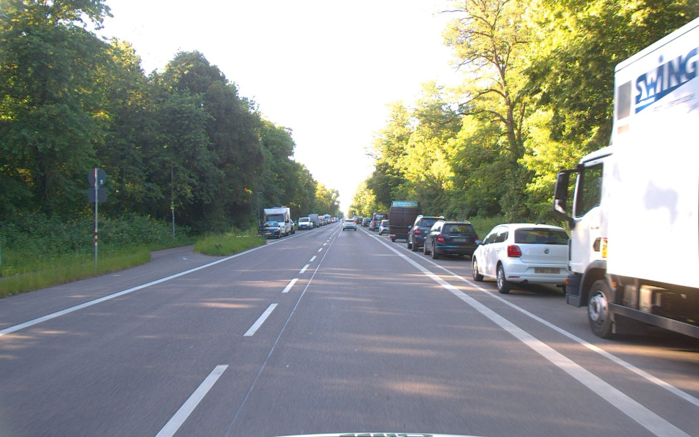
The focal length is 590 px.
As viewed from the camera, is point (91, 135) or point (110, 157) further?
point (110, 157)

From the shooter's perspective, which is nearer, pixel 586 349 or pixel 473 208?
pixel 586 349

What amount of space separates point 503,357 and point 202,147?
39027mm

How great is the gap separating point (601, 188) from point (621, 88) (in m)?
1.46

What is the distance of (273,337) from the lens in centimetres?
760

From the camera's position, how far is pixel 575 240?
9.06 m

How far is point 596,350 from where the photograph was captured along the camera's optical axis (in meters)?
7.01

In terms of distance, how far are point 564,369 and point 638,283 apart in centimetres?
223

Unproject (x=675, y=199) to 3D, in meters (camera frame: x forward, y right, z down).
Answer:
(6.13, 3.34, -0.15)

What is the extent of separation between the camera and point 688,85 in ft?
19.6

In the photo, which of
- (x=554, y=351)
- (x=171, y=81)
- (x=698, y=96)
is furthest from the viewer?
(x=171, y=81)

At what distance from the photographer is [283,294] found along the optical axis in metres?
11.8

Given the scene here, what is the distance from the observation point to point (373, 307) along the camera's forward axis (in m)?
10.3

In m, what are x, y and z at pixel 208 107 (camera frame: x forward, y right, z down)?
(46.61, -11.66, -8.08)

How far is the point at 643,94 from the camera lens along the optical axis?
6.85 metres

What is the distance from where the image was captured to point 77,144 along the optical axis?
87.9ft

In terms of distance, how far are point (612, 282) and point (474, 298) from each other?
3.66 m

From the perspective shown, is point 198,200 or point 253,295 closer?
point 253,295

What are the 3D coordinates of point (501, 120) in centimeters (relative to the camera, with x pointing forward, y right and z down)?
(3943, 984, -604)

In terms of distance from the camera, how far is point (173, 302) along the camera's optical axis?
11.1 meters

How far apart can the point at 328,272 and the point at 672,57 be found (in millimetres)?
11420

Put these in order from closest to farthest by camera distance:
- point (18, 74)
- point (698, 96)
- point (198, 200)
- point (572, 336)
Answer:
point (698, 96), point (572, 336), point (18, 74), point (198, 200)

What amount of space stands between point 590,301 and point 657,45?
3529 millimetres
